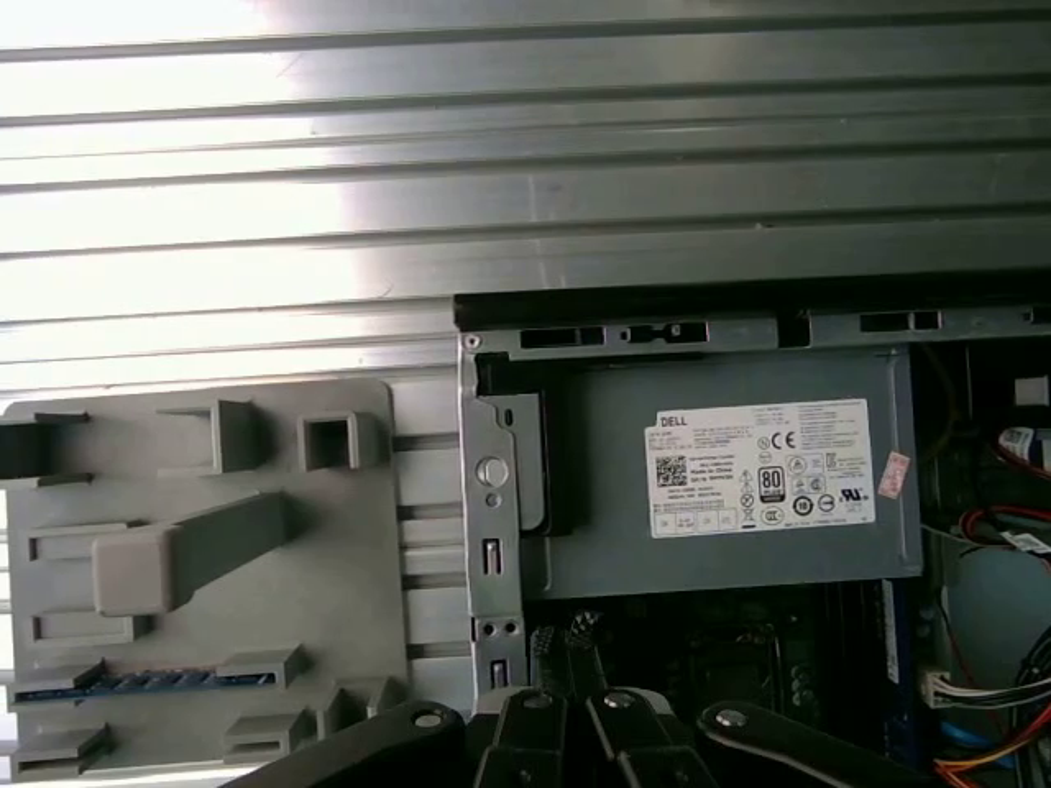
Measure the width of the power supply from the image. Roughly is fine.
0.08 meters
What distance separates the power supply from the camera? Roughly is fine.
I'd say 0.22 meters.
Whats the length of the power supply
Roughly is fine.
Roughly 0.12 meters.
